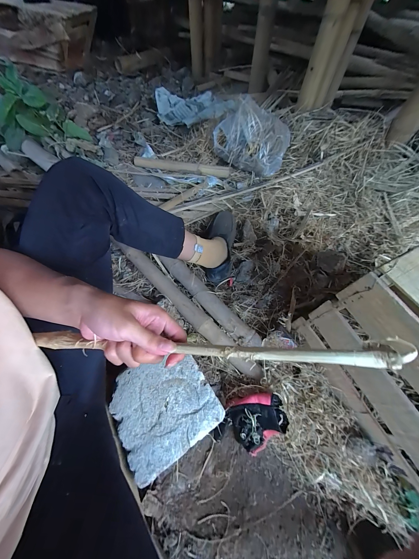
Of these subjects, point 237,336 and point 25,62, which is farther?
point 25,62

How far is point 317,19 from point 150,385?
87.73 inches

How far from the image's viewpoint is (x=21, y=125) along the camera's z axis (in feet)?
2.563

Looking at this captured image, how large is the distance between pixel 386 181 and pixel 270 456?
1.023 meters

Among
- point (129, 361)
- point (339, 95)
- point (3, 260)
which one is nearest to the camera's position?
point (129, 361)

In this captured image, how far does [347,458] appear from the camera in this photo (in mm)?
432

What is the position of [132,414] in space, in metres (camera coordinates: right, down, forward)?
(-0.156, 0.267, 0.424)

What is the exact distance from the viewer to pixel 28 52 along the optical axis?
121.5 cm

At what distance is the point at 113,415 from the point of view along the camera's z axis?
0.421 meters

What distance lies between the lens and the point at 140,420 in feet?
1.379

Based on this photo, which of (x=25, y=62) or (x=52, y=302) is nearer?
(x=52, y=302)

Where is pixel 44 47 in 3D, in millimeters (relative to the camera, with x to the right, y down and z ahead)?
(-1095, -1544, 1200)

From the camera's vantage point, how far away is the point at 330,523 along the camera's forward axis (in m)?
0.450

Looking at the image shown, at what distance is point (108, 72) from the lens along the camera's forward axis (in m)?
1.362

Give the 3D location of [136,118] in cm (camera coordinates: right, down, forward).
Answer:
(-44.7, -98.5, 115.3)

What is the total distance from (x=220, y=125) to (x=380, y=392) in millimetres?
958

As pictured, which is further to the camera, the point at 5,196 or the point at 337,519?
the point at 5,196

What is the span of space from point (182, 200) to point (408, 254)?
0.642 meters

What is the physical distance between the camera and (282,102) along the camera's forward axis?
1232mm

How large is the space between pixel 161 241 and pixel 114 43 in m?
2.043

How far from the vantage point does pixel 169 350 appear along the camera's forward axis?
23.5 centimetres

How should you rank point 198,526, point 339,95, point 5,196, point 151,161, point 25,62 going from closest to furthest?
point 198,526, point 5,196, point 151,161, point 339,95, point 25,62

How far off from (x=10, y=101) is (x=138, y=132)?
1.698 ft
